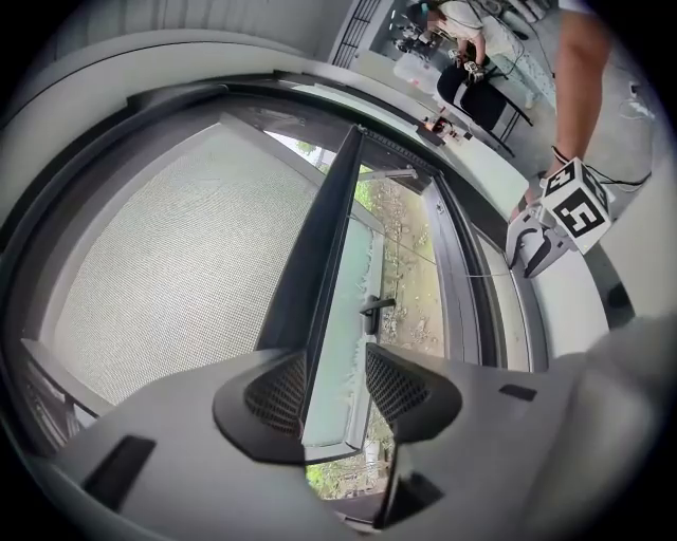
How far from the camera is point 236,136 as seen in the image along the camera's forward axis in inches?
15.27

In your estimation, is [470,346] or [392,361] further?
[470,346]

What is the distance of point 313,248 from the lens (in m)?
0.14

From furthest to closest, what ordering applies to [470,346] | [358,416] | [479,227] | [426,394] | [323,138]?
[479,227] > [323,138] > [358,416] > [470,346] > [426,394]

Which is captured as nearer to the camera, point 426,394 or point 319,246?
point 426,394

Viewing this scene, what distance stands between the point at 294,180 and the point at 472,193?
66.2cm

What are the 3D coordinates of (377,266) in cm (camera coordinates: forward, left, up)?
(56.8, -14.5, 0.8)

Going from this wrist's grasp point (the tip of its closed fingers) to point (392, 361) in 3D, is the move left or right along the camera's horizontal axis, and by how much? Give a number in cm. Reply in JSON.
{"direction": "right", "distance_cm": 2.5}

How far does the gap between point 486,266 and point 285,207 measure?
511mm

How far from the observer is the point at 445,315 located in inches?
12.00

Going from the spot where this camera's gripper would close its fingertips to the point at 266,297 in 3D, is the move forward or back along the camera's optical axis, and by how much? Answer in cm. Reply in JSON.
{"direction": "forward", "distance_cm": 21.4}

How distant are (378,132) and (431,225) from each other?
1.087 ft

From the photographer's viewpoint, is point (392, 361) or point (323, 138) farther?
point (323, 138)

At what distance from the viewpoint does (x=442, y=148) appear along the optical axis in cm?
141.7

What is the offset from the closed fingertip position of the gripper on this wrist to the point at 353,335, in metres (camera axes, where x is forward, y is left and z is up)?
(0.321, -0.039, -0.135)

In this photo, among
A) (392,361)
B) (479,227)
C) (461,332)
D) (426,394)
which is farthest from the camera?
(479,227)

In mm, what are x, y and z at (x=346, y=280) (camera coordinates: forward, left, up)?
(480, -28, -35)

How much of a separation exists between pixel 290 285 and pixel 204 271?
262 mm

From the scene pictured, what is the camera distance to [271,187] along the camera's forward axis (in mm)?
420

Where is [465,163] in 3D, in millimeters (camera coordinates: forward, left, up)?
(1017, -1128, 930)

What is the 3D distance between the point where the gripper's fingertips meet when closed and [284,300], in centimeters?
5.7

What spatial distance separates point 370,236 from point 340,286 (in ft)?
0.96

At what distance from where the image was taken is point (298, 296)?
123mm

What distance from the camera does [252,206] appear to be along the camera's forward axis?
1.198ft

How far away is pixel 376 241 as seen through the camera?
633mm

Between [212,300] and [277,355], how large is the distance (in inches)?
10.37

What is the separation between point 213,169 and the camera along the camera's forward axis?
1.044ft
